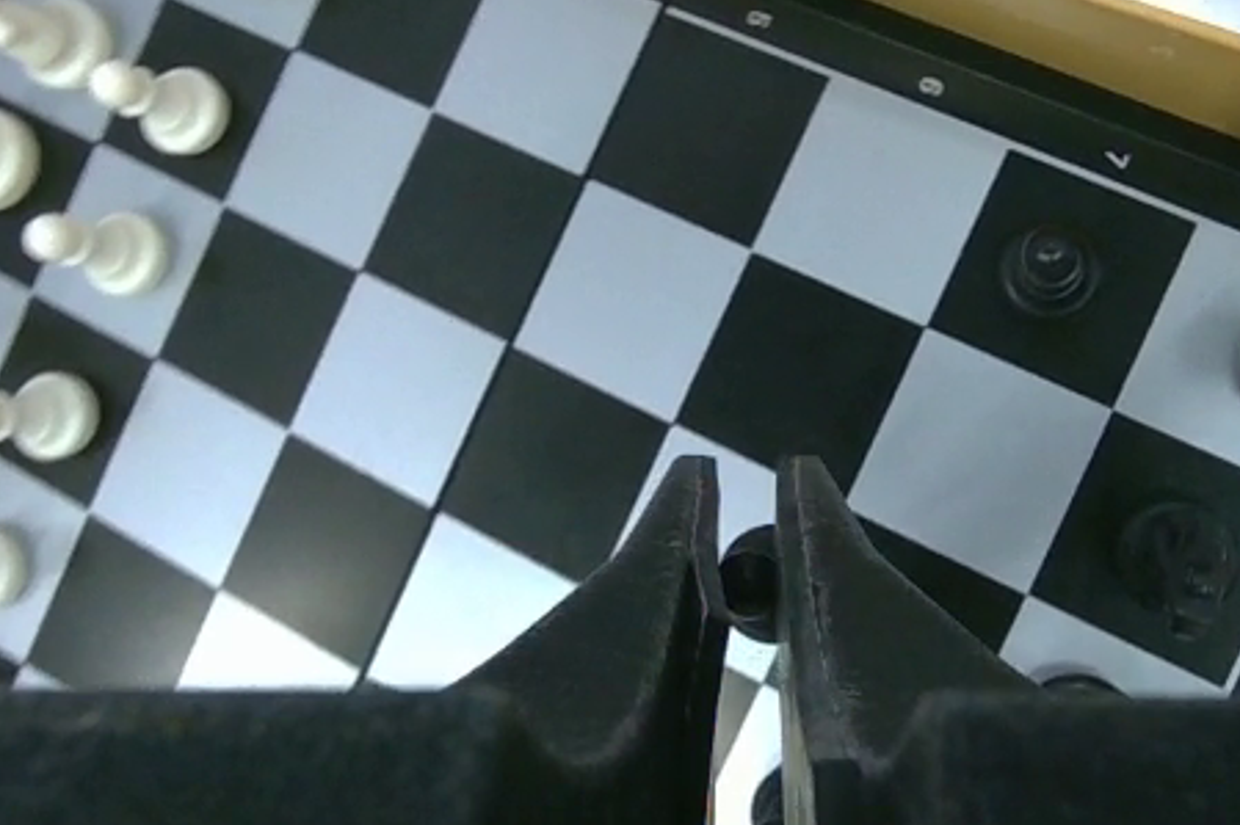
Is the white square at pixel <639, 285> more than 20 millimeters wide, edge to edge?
Yes
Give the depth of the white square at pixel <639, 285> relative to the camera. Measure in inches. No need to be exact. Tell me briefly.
The distance between the lens and the white square at pixel <639, 285> is 8 inches.
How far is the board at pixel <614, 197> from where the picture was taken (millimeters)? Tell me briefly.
Measured from the camera, the board at pixel <614, 197> is 205 millimeters away.
